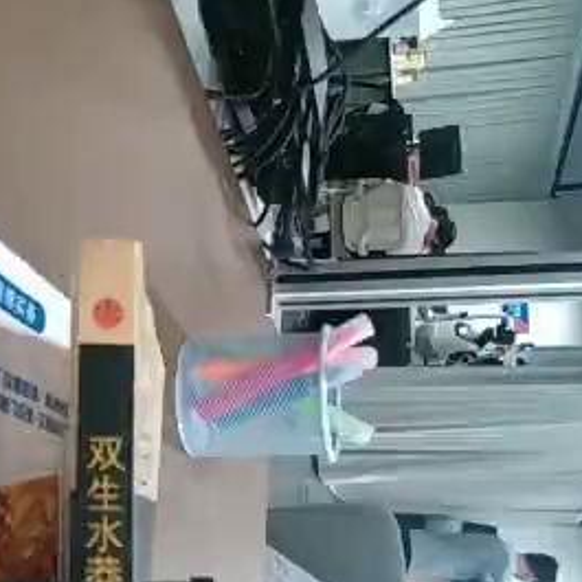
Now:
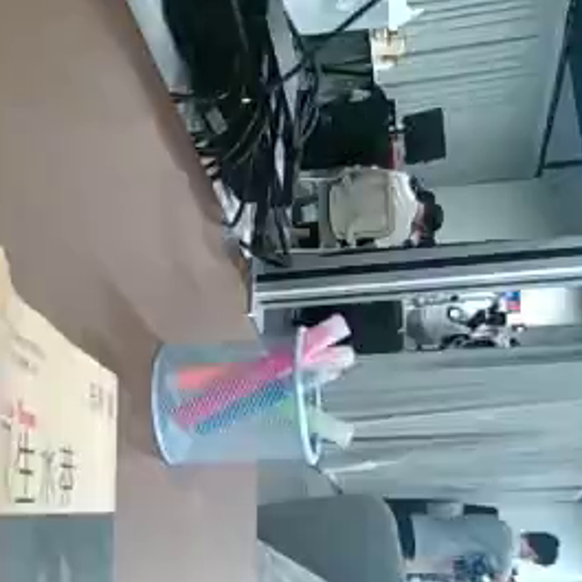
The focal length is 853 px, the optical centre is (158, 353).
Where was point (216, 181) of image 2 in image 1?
[242, 179]
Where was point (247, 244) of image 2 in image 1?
[268, 246]
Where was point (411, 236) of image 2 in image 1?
[423, 250]
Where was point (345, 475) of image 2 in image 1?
[344, 486]
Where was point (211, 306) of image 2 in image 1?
[232, 304]
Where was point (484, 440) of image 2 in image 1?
[486, 458]
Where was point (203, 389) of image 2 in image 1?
[226, 383]
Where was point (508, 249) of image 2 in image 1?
[523, 261]
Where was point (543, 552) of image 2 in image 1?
[541, 573]
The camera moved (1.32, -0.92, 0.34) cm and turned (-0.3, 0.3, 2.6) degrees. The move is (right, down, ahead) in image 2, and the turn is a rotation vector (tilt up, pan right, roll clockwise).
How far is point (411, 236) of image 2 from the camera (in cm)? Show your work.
Same point in image 1: (423, 250)
Lens distortion: small
With the camera's turn undone = (423, 250) rotated by (0.3, -0.3, -2.6) degrees = (413, 234)
Shift in x = 413 − 411 = 2 px, too small to triangulate
Depth ≈ 570.5 cm
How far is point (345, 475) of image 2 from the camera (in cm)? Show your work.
Same point in image 1: (344, 486)
Lens distortion: small
With the camera's turn undone = (344, 486) rotated by (0.3, -0.3, -2.6) degrees = (345, 473)
Shift in y = 473 − 475 = -2 px, too small to triangulate
Depth ≈ 646.7 cm
